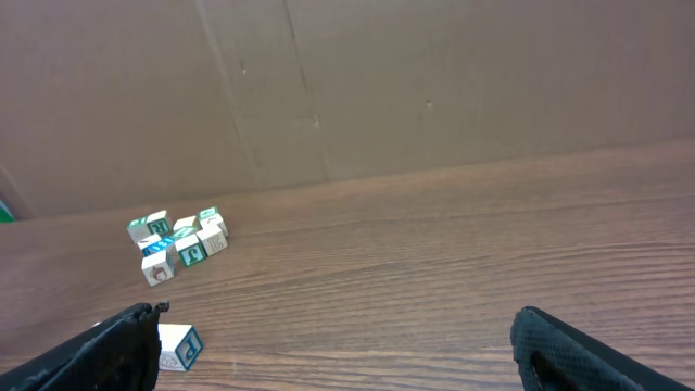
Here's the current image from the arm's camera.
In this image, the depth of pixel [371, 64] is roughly 0.551 m.
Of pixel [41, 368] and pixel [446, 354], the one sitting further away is pixel [446, 354].
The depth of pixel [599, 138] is 0.544 m.
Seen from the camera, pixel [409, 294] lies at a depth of 0.353 m.
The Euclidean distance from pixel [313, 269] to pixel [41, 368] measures 0.367 m.
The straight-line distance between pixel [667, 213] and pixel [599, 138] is 0.199 m.
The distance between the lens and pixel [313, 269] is 0.423 m.
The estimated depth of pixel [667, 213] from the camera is 0.383 m.
